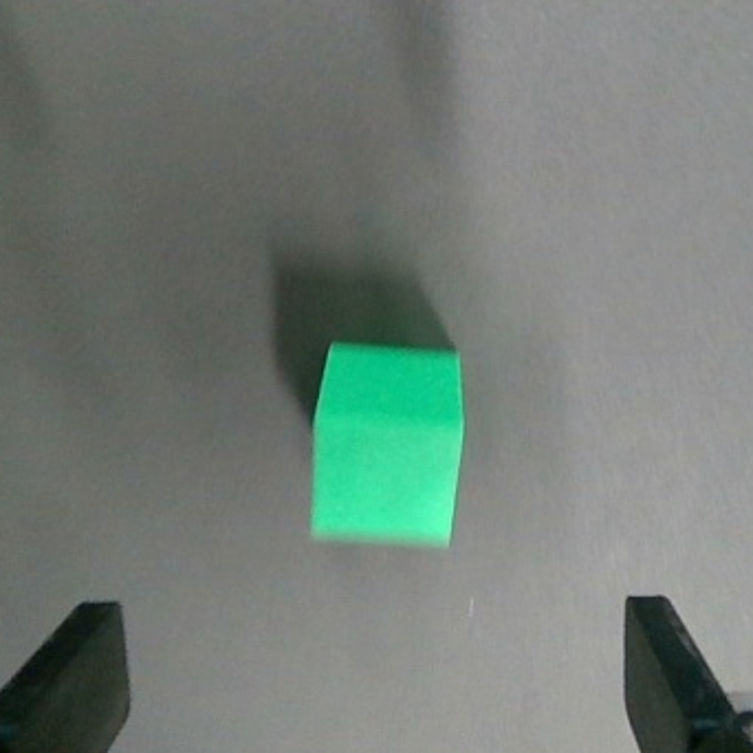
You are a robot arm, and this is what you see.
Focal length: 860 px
Question: i need the depth for the green cube
I need it in cm. A rough figure will do. Tell me briefly.
Answer: 20 centimetres.

Question: How much jaw opening does the green cube require, in cm? A rough figure will do. Answer in a sentence.
Answer: I'd estimate 3 centimetres.

Question: What's the end-to-end length of the green cube, in cm? A rough figure will do. Tell me briefly.
Answer: Roughly 5 centimetres at its longest.

